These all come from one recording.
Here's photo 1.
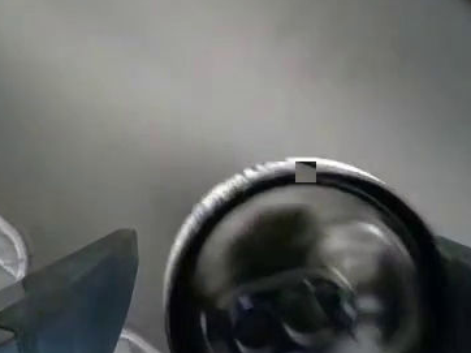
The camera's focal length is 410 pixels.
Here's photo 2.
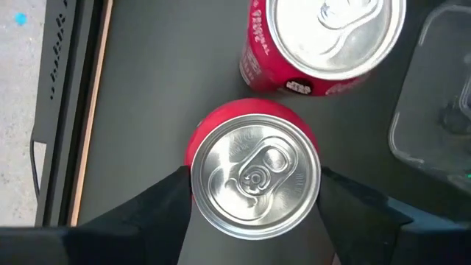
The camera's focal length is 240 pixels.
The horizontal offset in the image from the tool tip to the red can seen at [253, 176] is 0.4cm left.
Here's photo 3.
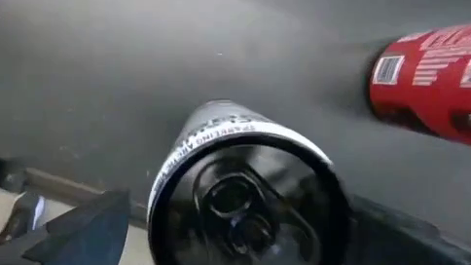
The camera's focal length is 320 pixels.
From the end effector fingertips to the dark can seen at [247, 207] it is 2.5cm.
